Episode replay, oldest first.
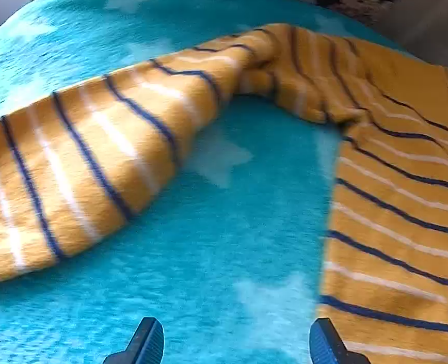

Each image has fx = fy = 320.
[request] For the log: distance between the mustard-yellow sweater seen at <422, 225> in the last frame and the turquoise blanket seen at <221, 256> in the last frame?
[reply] about 14.9 centimeters
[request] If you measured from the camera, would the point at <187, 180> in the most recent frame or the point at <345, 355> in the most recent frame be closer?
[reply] the point at <345, 355> in the most recent frame
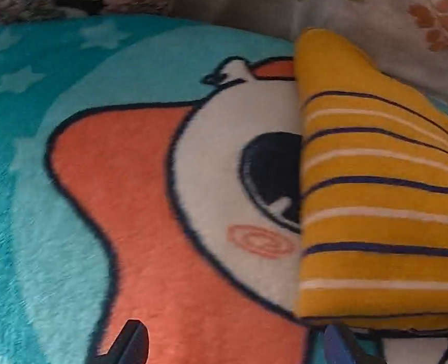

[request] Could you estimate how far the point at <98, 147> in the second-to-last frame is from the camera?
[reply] about 17.5 centimeters
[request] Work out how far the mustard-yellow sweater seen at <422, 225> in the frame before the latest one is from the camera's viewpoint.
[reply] about 19.8 centimeters
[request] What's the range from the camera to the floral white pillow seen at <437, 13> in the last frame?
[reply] about 26.4 centimeters
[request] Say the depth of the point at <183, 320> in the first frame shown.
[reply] about 15.2 centimeters
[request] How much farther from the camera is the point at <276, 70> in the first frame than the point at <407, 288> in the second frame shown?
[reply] 8.0 centimeters
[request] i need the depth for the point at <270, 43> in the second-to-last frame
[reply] about 23.3 centimeters
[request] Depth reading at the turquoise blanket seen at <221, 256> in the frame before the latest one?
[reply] about 17.6 centimeters
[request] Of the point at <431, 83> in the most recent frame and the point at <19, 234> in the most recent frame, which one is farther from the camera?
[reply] the point at <431, 83> in the most recent frame
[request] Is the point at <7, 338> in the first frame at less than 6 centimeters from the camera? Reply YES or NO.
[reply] NO
